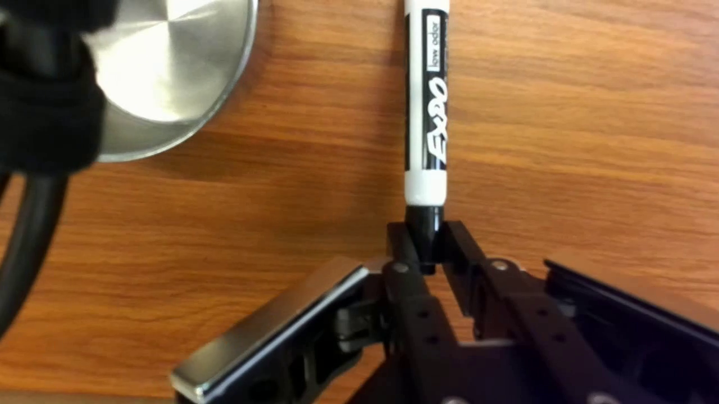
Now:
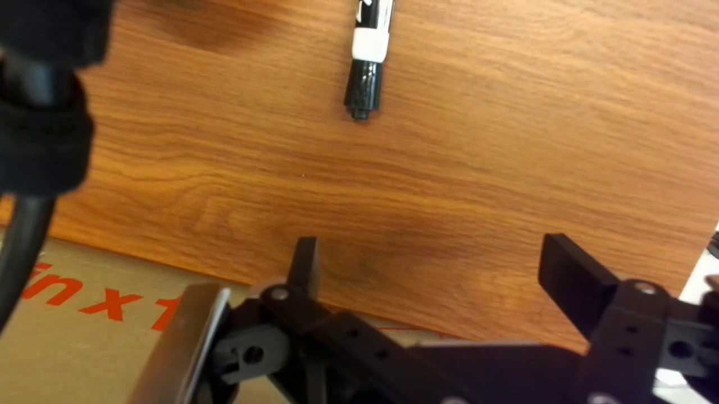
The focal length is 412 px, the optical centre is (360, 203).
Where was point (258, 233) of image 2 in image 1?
hidden
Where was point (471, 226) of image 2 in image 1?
hidden
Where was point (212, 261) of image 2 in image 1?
hidden
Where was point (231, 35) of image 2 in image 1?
[230, 161]
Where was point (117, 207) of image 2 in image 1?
[128, 352]
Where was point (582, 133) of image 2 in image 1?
[610, 206]
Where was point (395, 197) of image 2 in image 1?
hidden
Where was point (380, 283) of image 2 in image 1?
hidden
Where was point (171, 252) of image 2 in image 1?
hidden
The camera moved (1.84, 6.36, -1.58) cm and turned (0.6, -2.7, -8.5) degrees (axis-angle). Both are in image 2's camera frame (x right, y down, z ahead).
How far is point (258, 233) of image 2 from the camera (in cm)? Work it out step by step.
Match in image 1: hidden, so can't triangulate
Depth ≈ 25.3 cm
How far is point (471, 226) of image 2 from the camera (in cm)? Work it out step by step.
Match in image 1: hidden, so can't triangulate
Depth ≈ 24.9 cm
